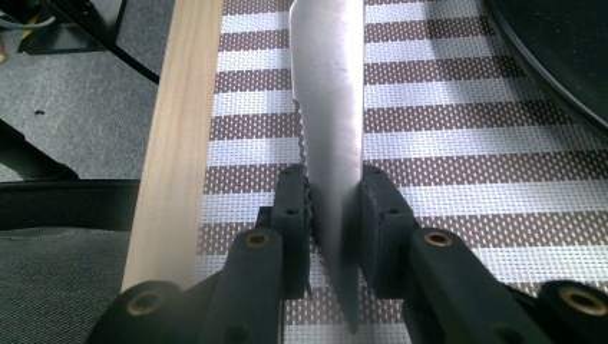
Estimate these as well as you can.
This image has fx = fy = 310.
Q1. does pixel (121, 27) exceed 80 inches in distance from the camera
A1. No.

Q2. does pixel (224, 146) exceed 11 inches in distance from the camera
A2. No.

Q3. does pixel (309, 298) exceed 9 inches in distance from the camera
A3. No.

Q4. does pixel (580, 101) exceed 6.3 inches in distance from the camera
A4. No.

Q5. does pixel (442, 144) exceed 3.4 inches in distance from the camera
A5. Yes.

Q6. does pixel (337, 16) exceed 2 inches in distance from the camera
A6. Yes.

